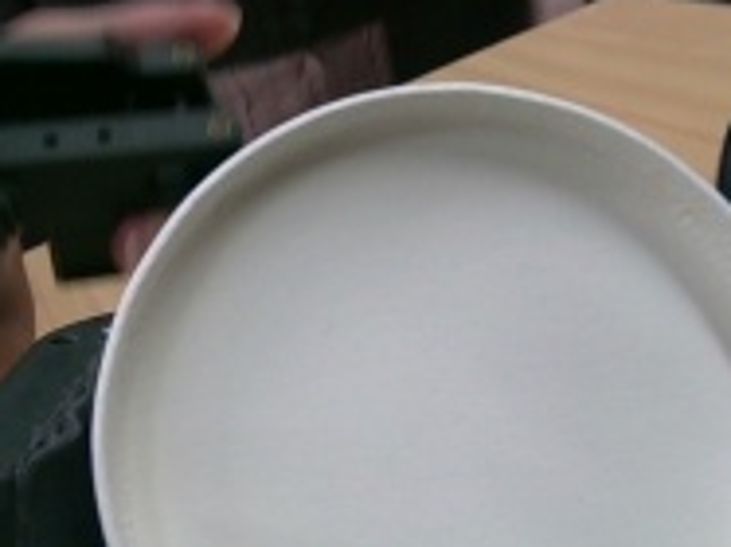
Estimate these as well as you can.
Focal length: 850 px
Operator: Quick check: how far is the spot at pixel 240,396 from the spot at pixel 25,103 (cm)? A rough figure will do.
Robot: 12 cm
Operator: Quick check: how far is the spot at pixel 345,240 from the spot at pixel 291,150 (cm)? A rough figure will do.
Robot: 1 cm
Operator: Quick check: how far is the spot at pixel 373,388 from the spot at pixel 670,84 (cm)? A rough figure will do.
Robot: 48 cm
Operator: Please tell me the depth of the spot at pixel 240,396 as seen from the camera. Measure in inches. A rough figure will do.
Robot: 3 in
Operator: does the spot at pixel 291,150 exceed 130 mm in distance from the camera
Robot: no
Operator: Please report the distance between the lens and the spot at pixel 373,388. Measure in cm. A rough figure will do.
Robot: 8 cm
